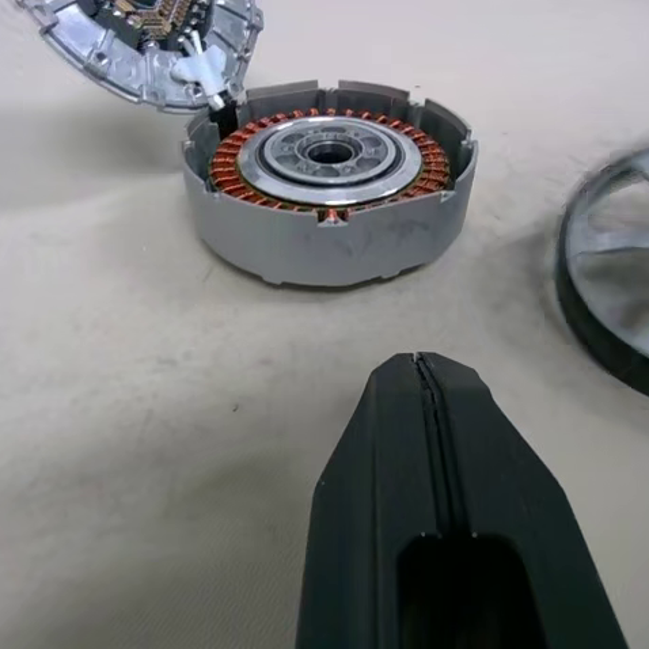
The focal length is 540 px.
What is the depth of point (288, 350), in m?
0.145
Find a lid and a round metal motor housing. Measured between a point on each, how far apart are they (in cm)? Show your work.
Lid: at (175, 54), depth ≈ 17.7 cm
Round metal motor housing: at (293, 247), depth ≈ 14.9 cm
Gap across the image ≈ 8.1 cm
Depth gap = 17.7 - 14.9 = 2.8 cm
Total distance = √(gap across the image² + depth gap²) = √(8.1² + 2.8²) = 8.6 cm
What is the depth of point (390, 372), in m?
0.088
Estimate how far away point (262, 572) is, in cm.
10.4
